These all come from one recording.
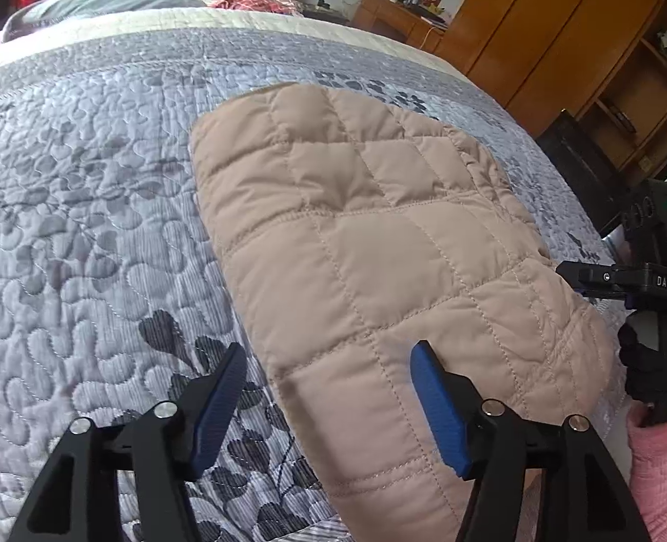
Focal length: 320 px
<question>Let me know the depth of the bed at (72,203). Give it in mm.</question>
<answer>Around 163 mm.</answer>
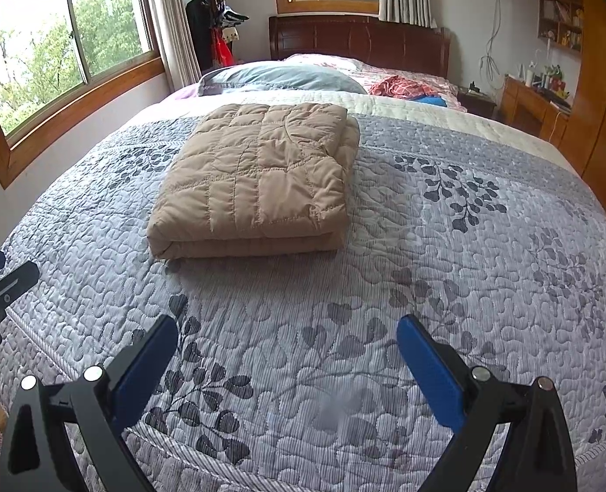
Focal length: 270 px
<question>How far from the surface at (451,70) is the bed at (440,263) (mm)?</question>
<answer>2858 mm</answer>
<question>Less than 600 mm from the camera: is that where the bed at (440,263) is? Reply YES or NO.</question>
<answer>YES.</answer>
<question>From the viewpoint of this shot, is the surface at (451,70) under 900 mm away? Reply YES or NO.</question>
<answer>NO.</answer>
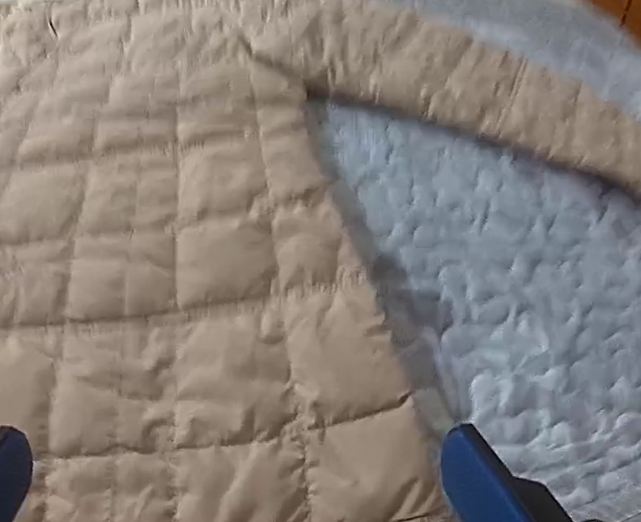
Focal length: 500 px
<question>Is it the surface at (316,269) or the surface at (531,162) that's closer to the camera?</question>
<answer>Pretty sure it's the surface at (316,269).</answer>
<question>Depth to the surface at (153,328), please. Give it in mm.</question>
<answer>193 mm.</answer>
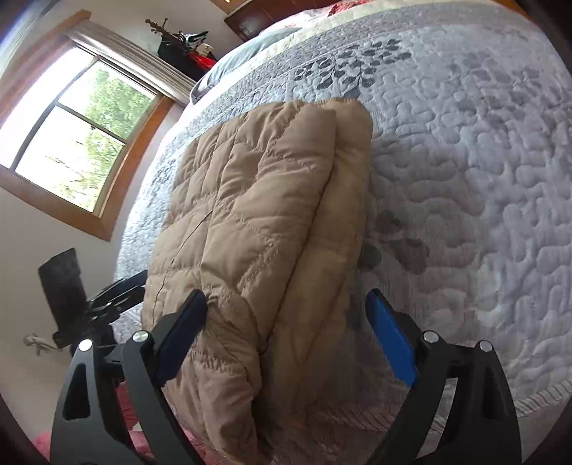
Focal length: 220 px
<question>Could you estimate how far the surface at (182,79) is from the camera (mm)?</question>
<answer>It's roughly 1556 mm from the lens.</answer>
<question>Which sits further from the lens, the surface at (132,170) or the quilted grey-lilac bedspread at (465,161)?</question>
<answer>Farther: the surface at (132,170)</answer>
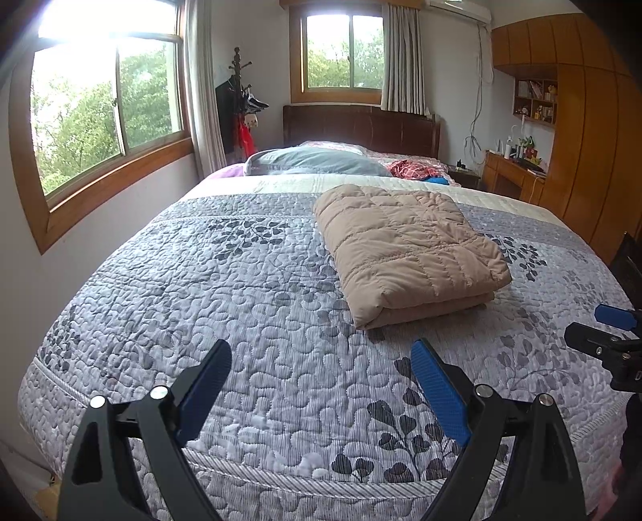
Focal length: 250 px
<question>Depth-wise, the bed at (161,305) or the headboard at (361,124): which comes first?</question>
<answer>Going with the bed.</answer>
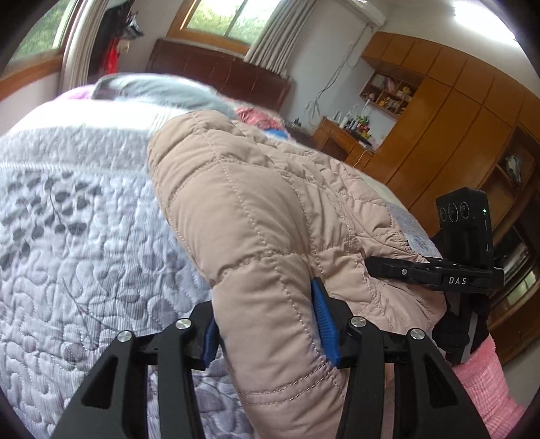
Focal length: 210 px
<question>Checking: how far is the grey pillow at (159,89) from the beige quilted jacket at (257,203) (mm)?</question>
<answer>820 mm</answer>
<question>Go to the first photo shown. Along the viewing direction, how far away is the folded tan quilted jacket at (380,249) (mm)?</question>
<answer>Roughly 149 mm.</answer>
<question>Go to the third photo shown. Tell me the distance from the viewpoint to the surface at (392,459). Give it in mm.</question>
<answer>170 mm from the camera.</answer>
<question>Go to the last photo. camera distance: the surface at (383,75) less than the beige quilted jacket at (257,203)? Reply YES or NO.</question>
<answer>NO.</answer>
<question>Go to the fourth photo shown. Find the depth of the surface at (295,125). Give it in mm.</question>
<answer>The camera is 125 mm from the surface at (295,125).</answer>
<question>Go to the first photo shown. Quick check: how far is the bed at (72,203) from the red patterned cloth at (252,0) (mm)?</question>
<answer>I'd say 1636 mm.</answer>
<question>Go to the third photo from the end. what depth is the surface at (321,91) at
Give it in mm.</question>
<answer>The surface at (321,91) sits about 262 mm away.</answer>
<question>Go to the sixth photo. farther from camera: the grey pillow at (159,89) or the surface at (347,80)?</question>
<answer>It's the surface at (347,80).</answer>
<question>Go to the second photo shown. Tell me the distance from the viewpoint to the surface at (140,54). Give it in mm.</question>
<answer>1332 mm, roughly.</answer>
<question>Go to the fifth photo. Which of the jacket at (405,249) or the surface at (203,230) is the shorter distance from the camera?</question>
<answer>The jacket at (405,249) is closer.</answer>
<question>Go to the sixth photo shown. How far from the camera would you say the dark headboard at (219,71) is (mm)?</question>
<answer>That's 1792 mm.</answer>
